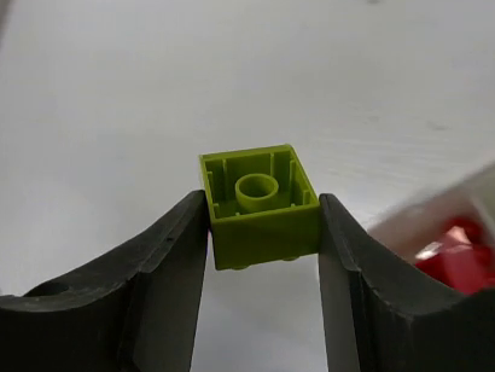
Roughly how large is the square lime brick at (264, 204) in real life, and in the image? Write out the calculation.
Actual size: about 3.1 cm
Edge pixels: (210, 213), (315, 197)
Size in the image = sqrt((315 - 210)^2 + (213 - 197)^2) = 106 px
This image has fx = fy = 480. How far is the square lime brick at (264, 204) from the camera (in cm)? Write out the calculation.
Distance from the camera = focal length * actual size / size in the image = 480 * 3.1 / 106 = 14.0 cm
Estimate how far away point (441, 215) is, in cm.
27.5
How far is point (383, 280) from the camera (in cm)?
8.1
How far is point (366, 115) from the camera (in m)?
0.359
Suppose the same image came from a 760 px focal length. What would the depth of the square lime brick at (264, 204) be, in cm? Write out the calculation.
Distance from the camera = focal length * actual size / size in the image = 760 * 3.1 / 106 = 22.2 cm
